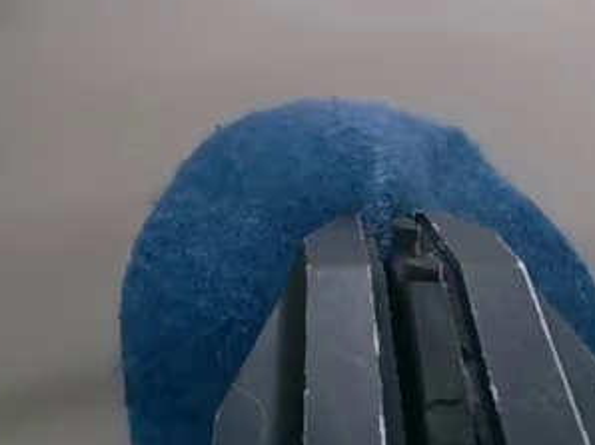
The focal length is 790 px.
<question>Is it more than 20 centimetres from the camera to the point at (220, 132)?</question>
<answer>No.</answer>
